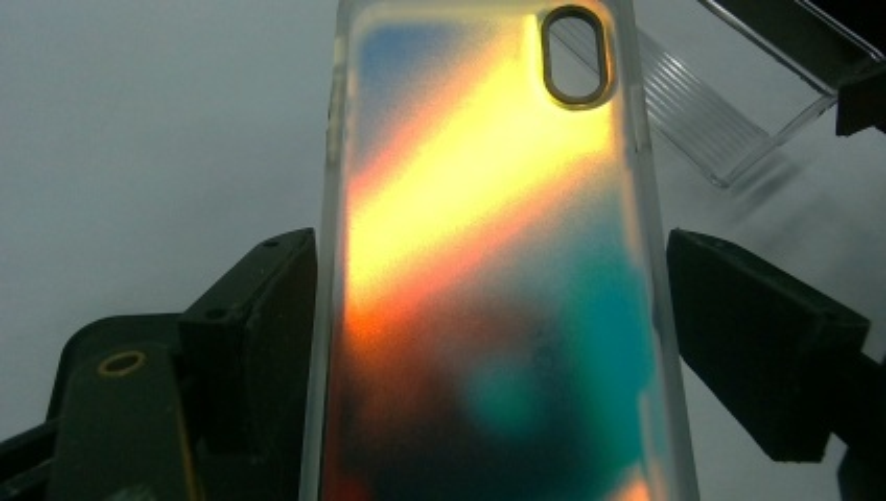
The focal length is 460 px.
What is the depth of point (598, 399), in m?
0.08
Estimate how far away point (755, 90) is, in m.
0.36
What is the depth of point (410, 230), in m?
0.09
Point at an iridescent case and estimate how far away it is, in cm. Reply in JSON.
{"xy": [487, 387], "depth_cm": 8.1}
